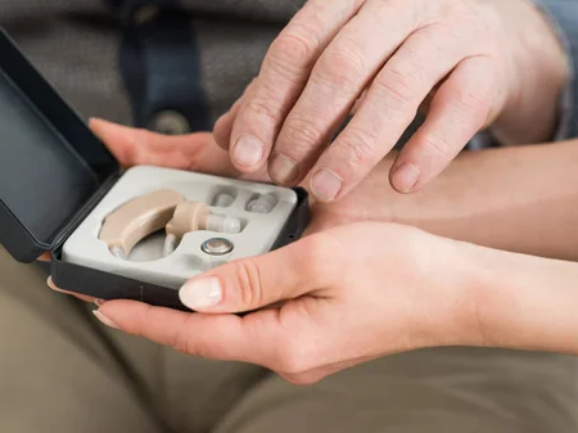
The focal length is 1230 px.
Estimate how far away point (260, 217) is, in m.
0.457
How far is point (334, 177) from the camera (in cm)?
43.9
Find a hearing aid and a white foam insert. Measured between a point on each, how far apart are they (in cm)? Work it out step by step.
Hearing aid: pixel (138, 220), depth: about 45.6 cm
White foam insert: pixel (193, 240), depth: about 44.3 cm
Gap in the image plane: about 2.2 cm
Depth gap = 45.6 - 44.3 = 1.3 cm
Total distance = sqrt(gap in the image plane^2 + depth gap^2) = sqrt(2.2^2 + 1.3^2) = 2.6 cm
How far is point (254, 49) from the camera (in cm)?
58.7
